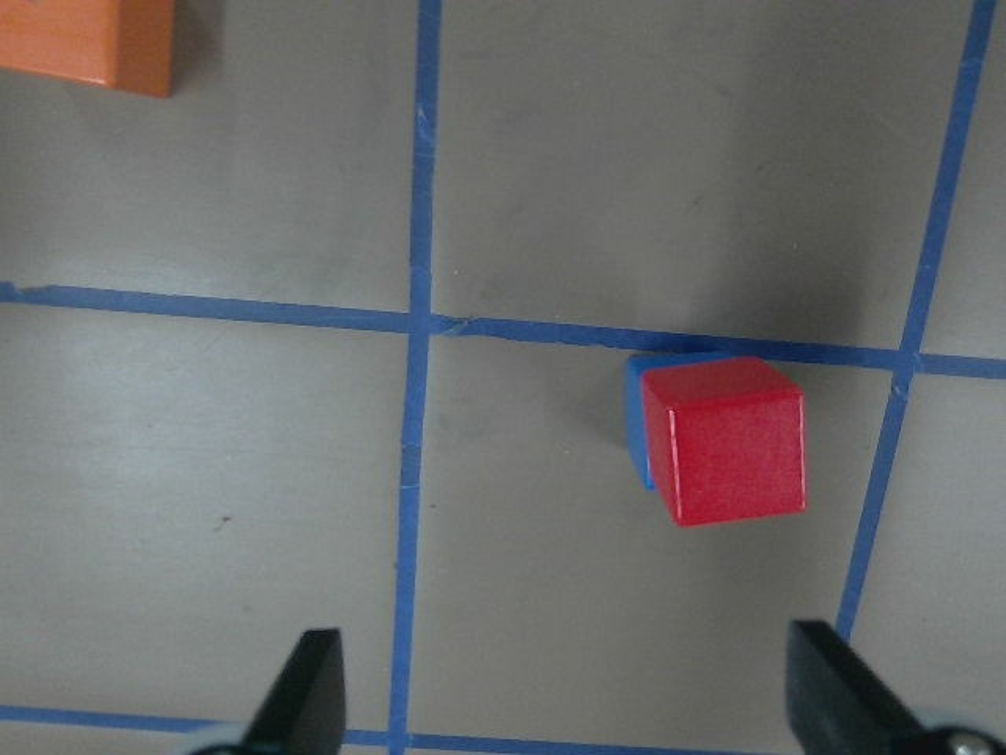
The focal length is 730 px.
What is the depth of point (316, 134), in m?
0.32
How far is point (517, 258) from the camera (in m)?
0.34
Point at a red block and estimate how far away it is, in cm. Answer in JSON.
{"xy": [725, 420], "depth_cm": 26.1}
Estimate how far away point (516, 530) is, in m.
0.38
